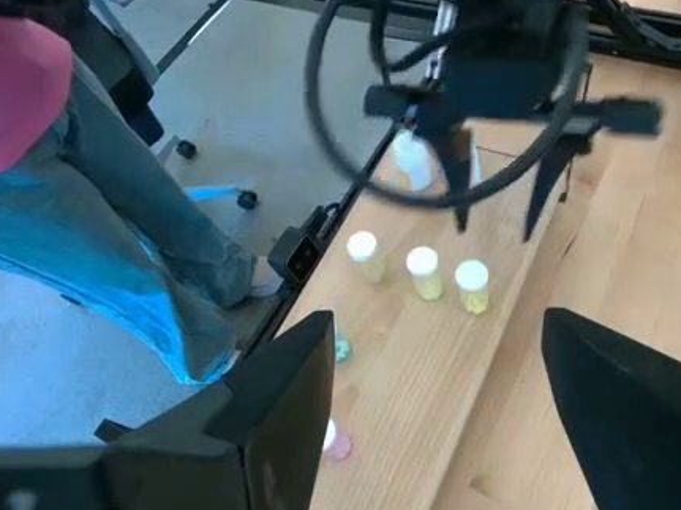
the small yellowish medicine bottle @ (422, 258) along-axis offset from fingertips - 307mm
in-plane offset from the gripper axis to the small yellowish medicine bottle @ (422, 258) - right 10mm, down 106mm
